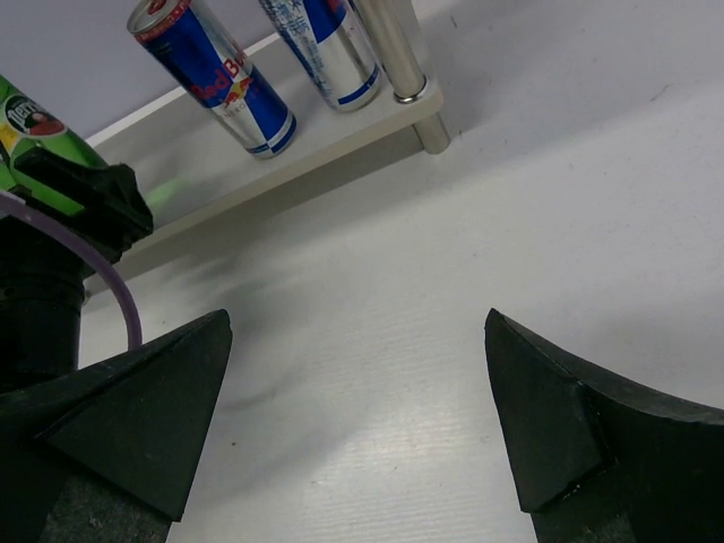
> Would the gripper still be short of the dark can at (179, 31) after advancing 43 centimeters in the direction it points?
no
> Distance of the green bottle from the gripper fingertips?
35.5 centimeters
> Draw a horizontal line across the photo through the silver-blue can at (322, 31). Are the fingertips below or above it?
below
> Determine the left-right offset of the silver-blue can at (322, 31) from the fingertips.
left 3.1 centimeters
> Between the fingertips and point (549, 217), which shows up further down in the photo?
the fingertips
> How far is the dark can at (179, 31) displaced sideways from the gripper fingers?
left 12.2 centimeters
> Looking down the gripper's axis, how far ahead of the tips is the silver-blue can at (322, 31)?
24.2 centimeters
